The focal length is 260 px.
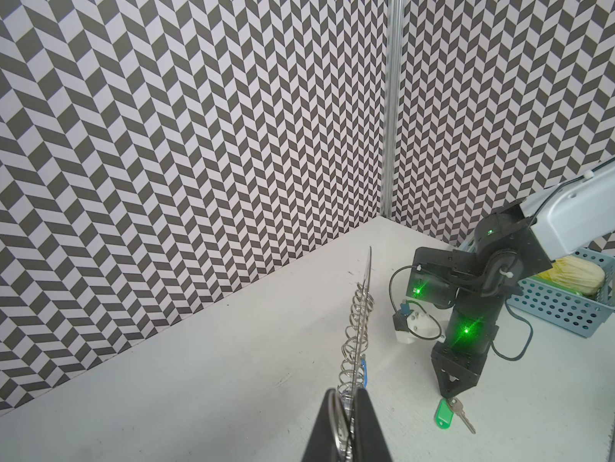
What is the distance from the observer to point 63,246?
0.44 meters

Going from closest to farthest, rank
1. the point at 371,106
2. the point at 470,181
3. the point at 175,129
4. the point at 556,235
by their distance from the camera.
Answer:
the point at 556,235
the point at 175,129
the point at 470,181
the point at 371,106

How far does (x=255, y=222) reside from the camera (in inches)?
24.75

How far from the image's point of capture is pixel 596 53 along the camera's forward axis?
0.43 metres

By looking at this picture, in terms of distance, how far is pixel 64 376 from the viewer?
1.648ft

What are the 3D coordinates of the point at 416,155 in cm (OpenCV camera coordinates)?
(33.4, -21.2, 76.8)

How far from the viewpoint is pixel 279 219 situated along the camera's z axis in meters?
0.67

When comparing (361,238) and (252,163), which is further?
(361,238)

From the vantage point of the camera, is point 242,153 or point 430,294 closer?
point 430,294

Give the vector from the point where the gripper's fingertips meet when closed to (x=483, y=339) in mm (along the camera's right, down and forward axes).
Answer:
(227, 80, 226)

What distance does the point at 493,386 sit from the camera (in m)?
0.39

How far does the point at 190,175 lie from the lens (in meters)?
0.52

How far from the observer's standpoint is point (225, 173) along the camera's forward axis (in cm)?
55.3

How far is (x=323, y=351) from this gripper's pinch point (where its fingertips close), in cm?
42.4

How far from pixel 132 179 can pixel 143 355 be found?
0.32 meters

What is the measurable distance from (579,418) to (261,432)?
48.1 centimetres

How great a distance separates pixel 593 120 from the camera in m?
0.46

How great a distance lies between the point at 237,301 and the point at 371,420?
0.59 meters

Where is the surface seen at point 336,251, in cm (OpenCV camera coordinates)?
(9.2, 6.1, 75.7)

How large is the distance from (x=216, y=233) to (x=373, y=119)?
20.75 inches

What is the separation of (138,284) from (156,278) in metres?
0.03

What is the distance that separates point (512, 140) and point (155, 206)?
0.77 metres

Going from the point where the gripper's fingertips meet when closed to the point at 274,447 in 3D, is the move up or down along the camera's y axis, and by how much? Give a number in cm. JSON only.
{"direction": "down", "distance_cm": 23.6}

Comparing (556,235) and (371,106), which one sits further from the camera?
(371,106)

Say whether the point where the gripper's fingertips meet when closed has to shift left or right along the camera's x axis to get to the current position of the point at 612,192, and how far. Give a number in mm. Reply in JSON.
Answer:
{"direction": "right", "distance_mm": 262}

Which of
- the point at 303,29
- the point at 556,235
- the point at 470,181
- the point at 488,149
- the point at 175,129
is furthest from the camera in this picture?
the point at 470,181

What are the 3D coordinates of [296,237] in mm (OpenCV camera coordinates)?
(-23, 21, 723)
